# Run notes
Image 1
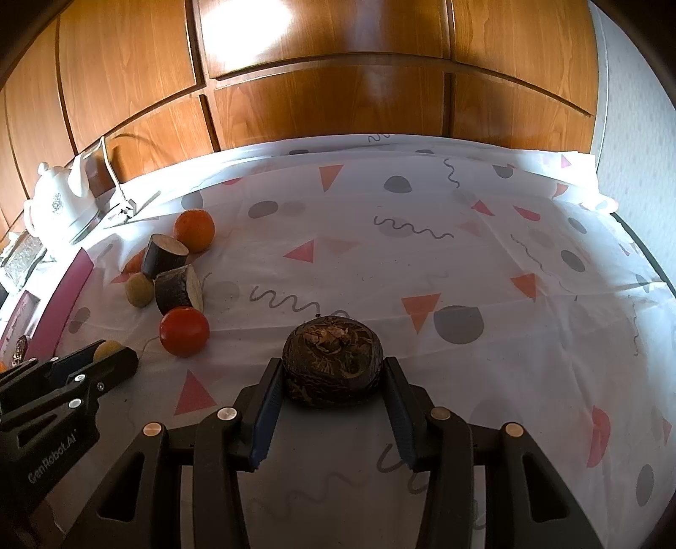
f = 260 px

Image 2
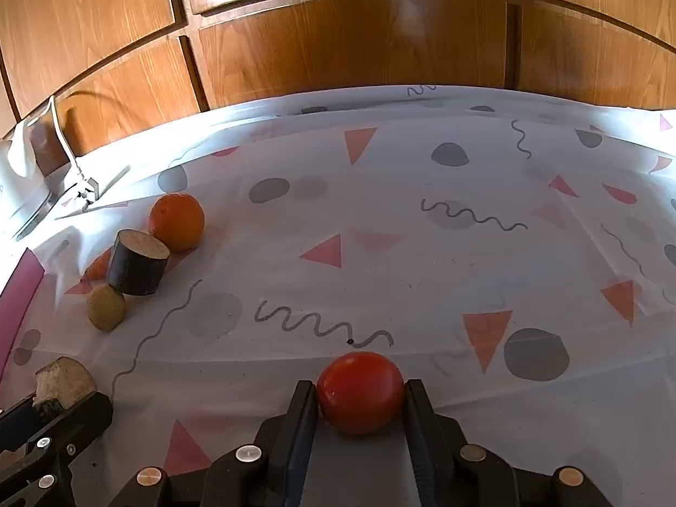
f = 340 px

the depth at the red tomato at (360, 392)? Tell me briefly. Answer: That's 0.108 m.
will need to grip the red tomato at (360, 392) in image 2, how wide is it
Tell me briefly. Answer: That'd be about 0.030 m.
